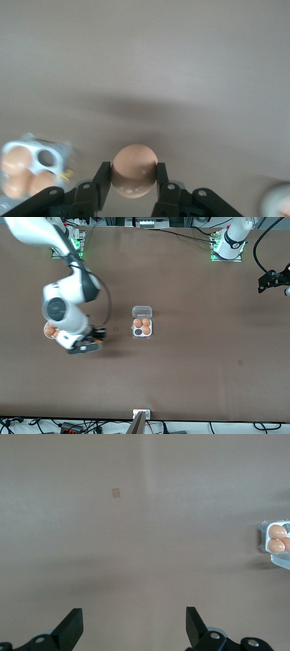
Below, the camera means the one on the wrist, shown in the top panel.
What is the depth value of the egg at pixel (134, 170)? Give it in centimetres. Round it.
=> 15 centimetres.
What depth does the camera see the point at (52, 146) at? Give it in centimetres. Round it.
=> 32 centimetres.
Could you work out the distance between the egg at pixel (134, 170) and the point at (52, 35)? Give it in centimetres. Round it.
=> 30 centimetres.
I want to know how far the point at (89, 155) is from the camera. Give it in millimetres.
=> 332 millimetres.
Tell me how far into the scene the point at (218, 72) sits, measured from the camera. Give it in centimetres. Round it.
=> 30 centimetres.
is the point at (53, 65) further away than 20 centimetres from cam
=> Yes.
